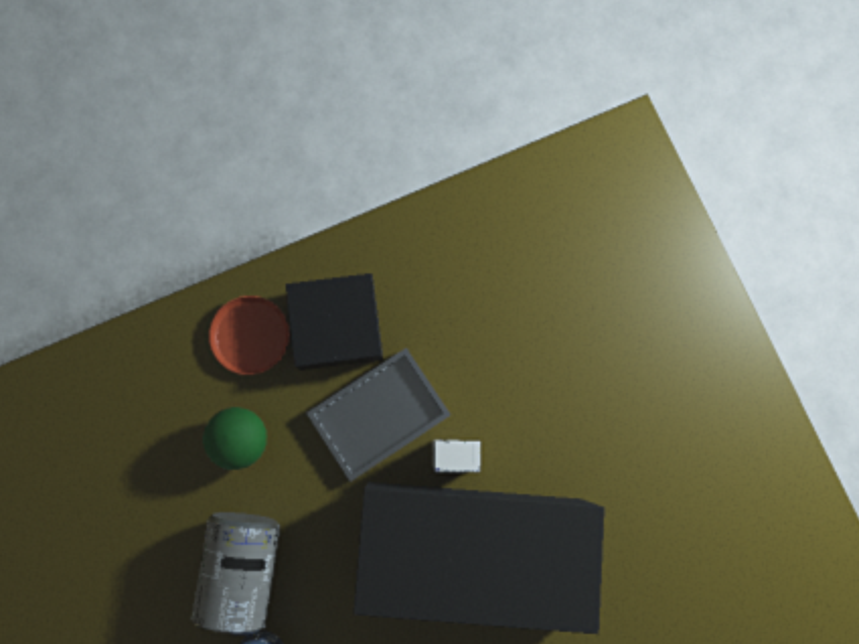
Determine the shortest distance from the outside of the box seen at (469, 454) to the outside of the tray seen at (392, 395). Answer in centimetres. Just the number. 1.3
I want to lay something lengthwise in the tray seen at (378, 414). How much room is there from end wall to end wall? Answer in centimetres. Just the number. 11.9
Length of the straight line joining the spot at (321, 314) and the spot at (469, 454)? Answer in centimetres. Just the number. 21.6
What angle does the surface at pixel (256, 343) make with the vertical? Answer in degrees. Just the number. 90
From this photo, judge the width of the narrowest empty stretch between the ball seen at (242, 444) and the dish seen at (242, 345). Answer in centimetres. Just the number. 4.0
